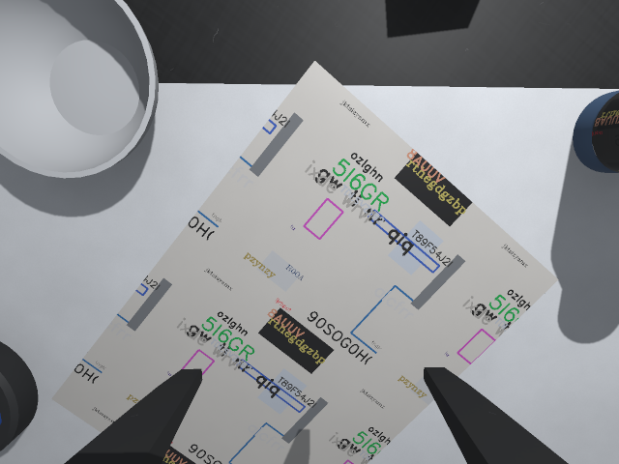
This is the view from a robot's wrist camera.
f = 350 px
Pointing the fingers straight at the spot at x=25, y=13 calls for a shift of 15.3 centimeters left and 15.0 centimeters up.
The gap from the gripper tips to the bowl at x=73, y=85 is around 21.6 centimeters.
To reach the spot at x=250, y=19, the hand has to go left.
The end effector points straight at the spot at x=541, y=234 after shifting 14.7 centimeters right and 2.7 centimeters up.
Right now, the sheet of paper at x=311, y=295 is 12.0 centimeters from the gripper tips.
